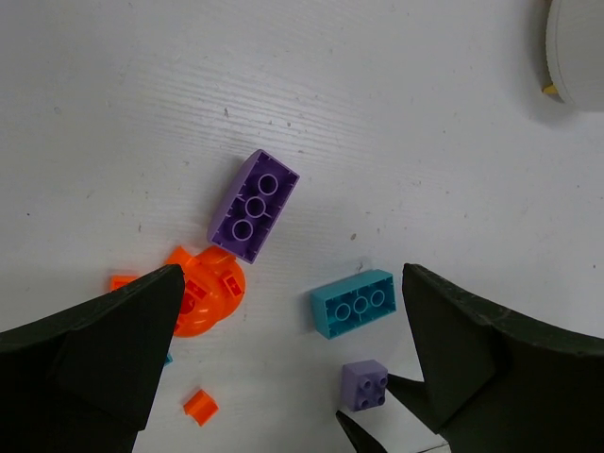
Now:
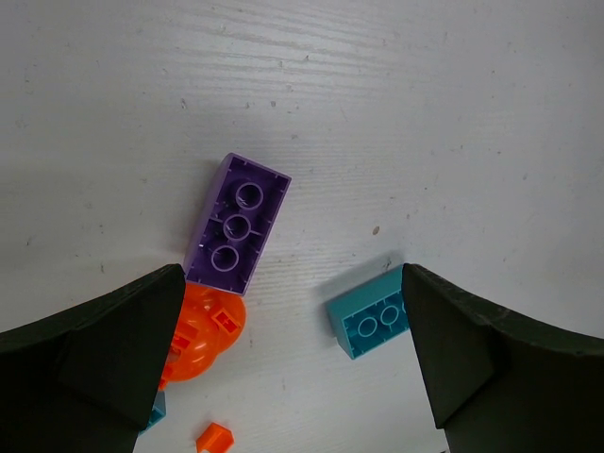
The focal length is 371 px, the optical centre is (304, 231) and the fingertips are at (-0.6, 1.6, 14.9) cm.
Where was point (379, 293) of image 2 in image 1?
[354, 285]
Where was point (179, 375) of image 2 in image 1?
[184, 331]
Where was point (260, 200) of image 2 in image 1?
[275, 189]
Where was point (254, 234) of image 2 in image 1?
[265, 216]
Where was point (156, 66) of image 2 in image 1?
[211, 82]
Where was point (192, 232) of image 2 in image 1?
[215, 210]
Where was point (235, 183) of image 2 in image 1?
[258, 173]
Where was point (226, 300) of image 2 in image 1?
[234, 268]
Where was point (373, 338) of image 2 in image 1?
[346, 323]
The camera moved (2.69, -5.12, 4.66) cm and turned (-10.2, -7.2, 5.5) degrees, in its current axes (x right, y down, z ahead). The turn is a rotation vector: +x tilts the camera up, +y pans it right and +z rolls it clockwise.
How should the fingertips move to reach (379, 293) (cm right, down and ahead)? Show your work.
Match in image 1: (354, 285)
Lens distortion: small
Without the rotation = (354, 285) rotated by (10.2, 7.2, -5.5) degrees = (404, 212)
Shift in y = 212 - 293 = -81 px
Pixels from centre = 212 - 231 = -19 px
Depth = (focal length * move down - pixels from centre * move ahead) / shift = (371 * (-5.12) - (-19) * 4.66) / (-81) = (-1899.52 - (-88.54)) / (-81) = -1810.98 / (-81) = 22.4 cm
Right of the camera = (x - centre x) * depth / focal length = (379 - 304) * 22.4 / 371 = 4.5 cm
Down from the camera = (y - centre y) * depth / focal length = (293 - 231) * 22.4 / 371 = 3.7 cm
From the fingertips = (right, down, depth) - fingertips = (4.5, 3.7, 22.4) - (-0.6, 1.6, 14.9) = (5.1, 2.1, 7.5) cm
Between the fingers? no
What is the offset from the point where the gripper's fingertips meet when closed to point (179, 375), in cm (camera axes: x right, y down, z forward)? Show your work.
Match in image 1: (184, 331)
Lens distortion: small
Without the rotation = (184, 331) rotated by (10.2, 7.2, -5.5) degrees = (243, 269)
Shift in y = 269 - 375 = -106 px
Pixels from centre = 269 - 231 = 38 px
Depth = (focal length * move down - pixels from centre * move ahead) / shift = (371 * (-5.12) - 38 * 4.66) / (-106) = (-1899.52 - 177.08) / (-106) = -2076.6 / (-106) = 19.6 cm
Right of the camera = (x - centre x) * depth / focal length = (179 - 304) * 19.6 / 371 = -6.6 cm
Down from the camera = (y - centre y) * depth / focal length = (375 - 231) * 19.6 / 371 = 7.6 cm
From the fingertips = (right, down, depth) - fingertips = (-6.6, 7.6, 19.6) - (-0.6, 1.6, 14.9) = (-6.0, 6.0, 4.7) cm
Between the fingers? no
